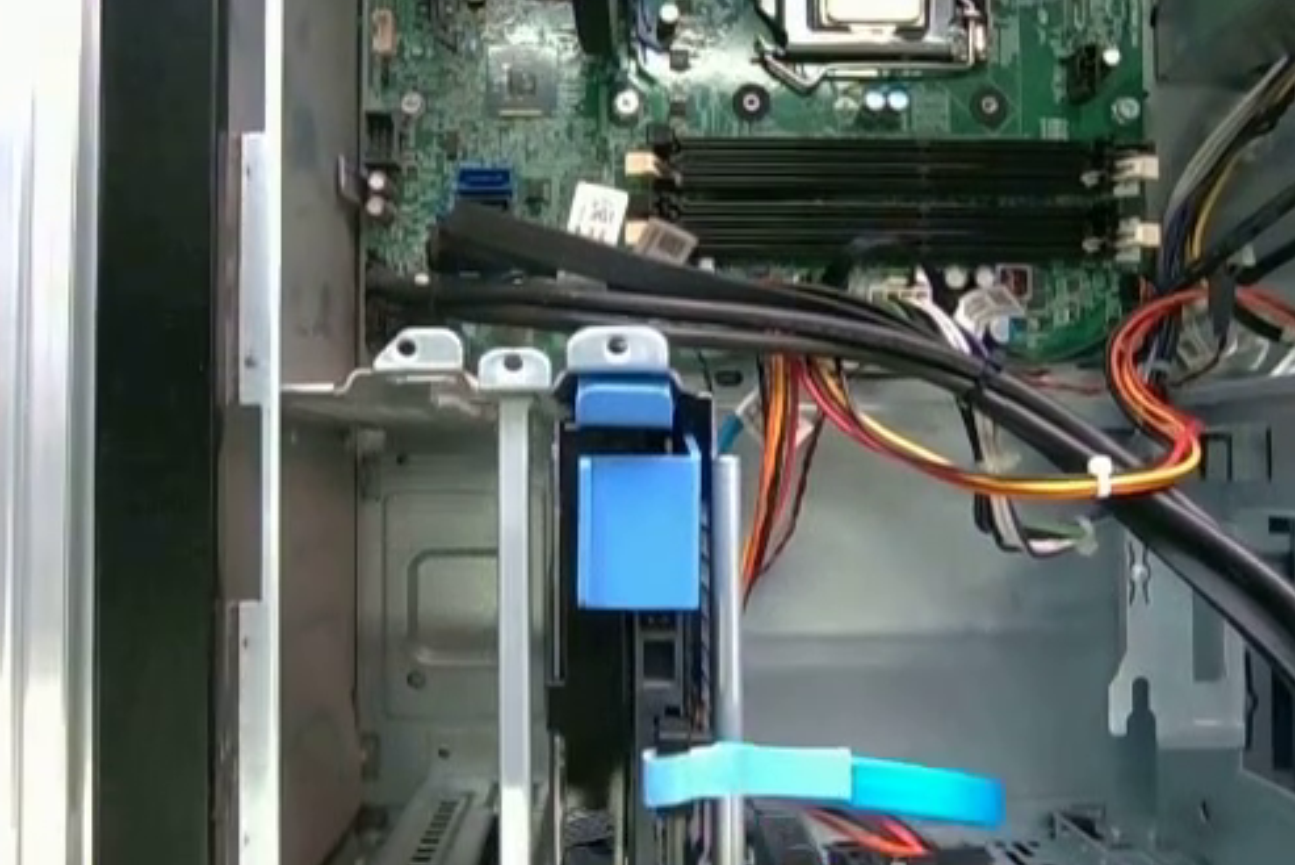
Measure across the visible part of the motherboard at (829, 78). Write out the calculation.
Real span: about 24.5 cm
Edges: (365, 71), (1145, 83)
Apparent span = sqrt((1145 - 365)^2 + (83 - 71)^2) = 780 px
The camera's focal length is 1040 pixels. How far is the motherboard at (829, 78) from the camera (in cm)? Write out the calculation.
Depth = focal length * real span / apparent span = 1040 * 24.5 / 780 = 32.7 cm
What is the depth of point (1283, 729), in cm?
32.3
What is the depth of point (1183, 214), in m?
0.315
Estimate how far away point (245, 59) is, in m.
0.167
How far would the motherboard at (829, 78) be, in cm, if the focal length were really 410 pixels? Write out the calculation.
Depth = focal length * real span / apparent span = 410 * 24.5 / 780 = 12.9 cm
